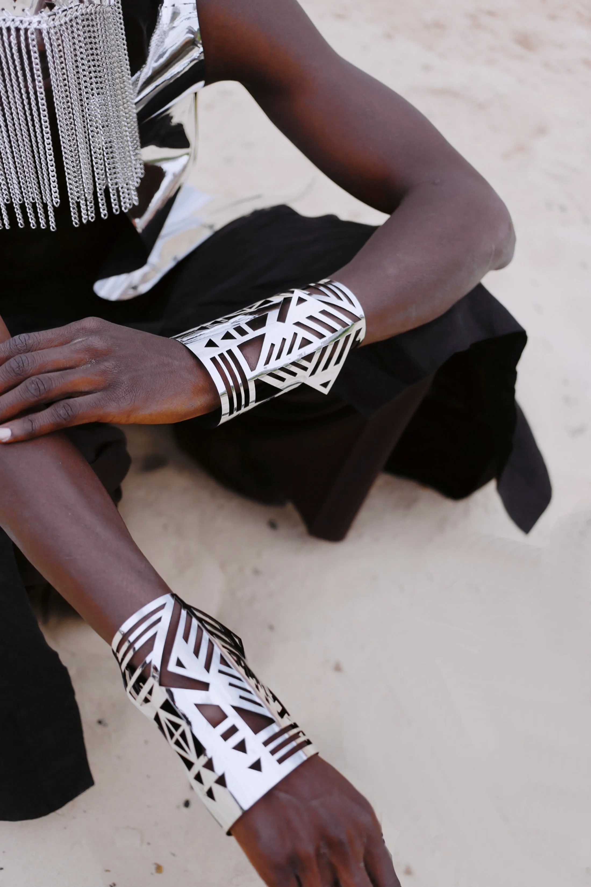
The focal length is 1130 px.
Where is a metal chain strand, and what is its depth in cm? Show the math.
Location: (37, 135)
Edge pixels: (21, 30), (52, 229)
Apparent span = sqrt((52 - 21)^2 + (229 - 30)^2) = 201 px
Physical span: about 15.5 cm
Distance from the camera = focal length * physical span / apparent span = 1130 * 15.5 / 201 = 87.1 cm
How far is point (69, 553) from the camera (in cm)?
73.3
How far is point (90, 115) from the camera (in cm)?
87.1
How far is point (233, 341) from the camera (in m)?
0.802
